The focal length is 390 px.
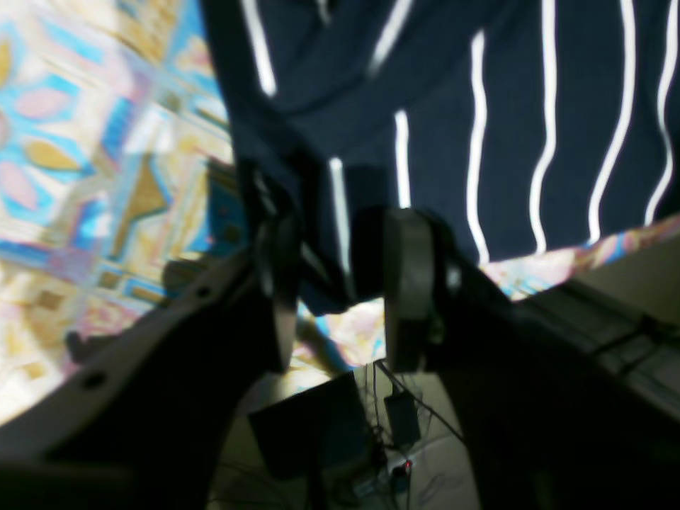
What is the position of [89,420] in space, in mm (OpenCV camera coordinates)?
(-34, 23, 53)

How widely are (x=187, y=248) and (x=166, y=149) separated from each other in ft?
0.13

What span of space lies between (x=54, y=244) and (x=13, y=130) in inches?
1.66

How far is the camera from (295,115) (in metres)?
0.15

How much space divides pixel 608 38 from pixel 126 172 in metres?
0.21

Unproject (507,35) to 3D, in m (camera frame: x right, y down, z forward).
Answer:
(0.069, -0.091, 0.156)

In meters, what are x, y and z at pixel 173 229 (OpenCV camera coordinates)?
(-0.067, -0.010, 0.158)

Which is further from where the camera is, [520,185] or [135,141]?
[520,185]

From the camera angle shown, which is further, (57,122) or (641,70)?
(641,70)

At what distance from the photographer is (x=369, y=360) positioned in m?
0.20

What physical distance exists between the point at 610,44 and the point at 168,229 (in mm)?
206

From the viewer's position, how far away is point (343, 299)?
0.17 m

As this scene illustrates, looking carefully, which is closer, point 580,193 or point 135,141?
point 135,141

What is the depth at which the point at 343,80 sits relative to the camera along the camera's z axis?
0.500 feet

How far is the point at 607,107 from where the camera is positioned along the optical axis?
0.574 ft

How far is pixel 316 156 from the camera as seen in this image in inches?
6.29

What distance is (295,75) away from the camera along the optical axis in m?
0.15

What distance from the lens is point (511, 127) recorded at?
6.72 inches

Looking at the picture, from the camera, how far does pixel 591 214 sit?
0.19m

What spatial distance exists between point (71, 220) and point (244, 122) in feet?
0.25

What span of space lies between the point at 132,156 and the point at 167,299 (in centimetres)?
5.9
